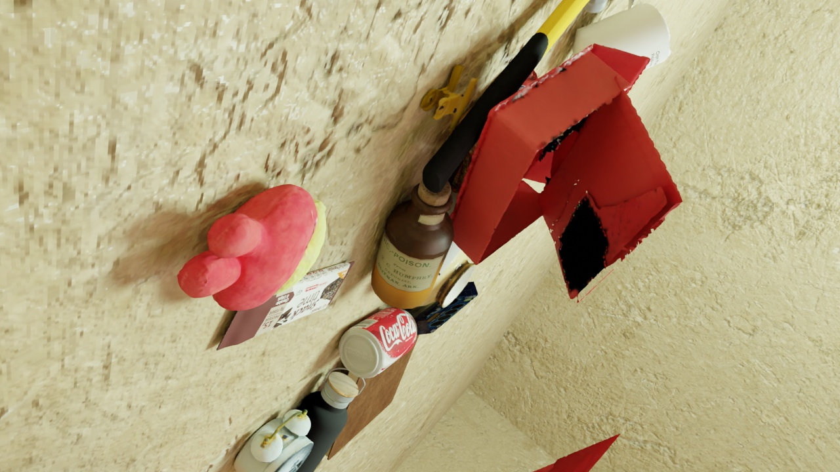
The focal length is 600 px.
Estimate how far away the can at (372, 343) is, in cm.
75.0
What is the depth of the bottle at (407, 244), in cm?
60.0
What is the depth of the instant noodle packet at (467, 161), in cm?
63.0
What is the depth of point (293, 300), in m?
0.511
